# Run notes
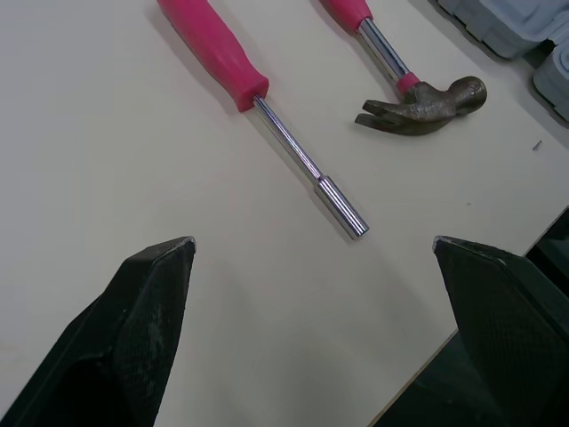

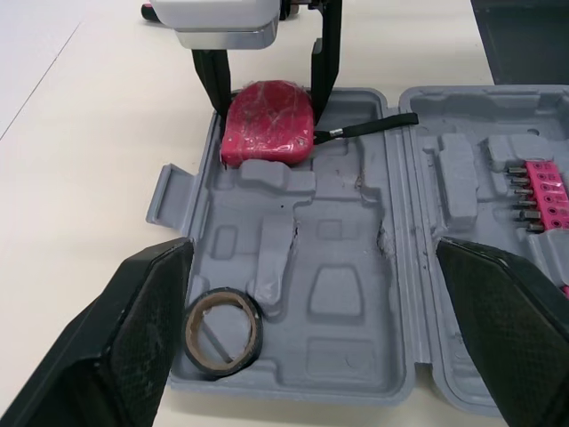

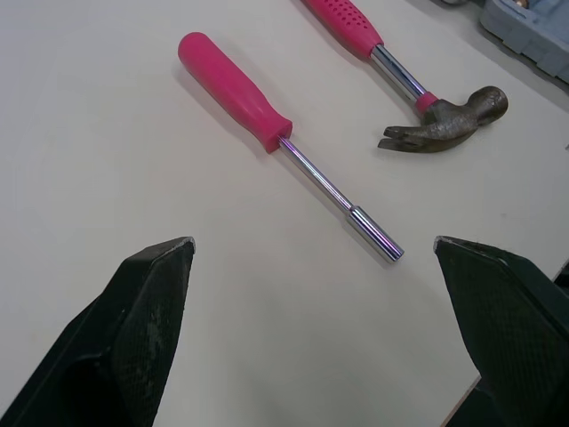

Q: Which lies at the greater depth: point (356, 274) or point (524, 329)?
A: Point (356, 274)
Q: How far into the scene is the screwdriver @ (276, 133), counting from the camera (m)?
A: Roughly 0.189 metres
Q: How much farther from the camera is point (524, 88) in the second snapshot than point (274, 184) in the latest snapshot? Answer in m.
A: 0.032 metres
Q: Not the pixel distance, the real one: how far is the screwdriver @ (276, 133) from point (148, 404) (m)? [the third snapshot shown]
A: Roughly 0.147 metres
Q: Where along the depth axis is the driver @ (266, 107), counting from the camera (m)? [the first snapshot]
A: Roughly 0.181 metres
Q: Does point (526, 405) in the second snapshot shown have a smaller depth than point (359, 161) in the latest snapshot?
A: Yes
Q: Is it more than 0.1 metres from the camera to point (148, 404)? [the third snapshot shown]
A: No
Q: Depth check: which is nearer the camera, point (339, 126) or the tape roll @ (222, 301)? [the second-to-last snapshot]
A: The tape roll @ (222, 301)
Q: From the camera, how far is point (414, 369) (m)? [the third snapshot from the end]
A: Roughly 0.155 metres
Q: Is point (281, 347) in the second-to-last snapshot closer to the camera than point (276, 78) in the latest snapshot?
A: Yes
